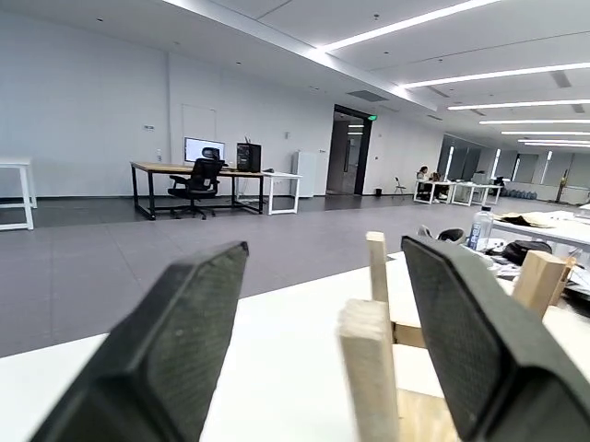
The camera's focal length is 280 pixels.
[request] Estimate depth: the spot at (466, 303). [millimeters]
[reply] 62
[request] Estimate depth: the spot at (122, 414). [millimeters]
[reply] 50
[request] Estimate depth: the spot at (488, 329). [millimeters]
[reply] 57
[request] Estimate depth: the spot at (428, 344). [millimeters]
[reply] 82
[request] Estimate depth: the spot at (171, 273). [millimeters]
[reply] 68
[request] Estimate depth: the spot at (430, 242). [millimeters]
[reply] 82
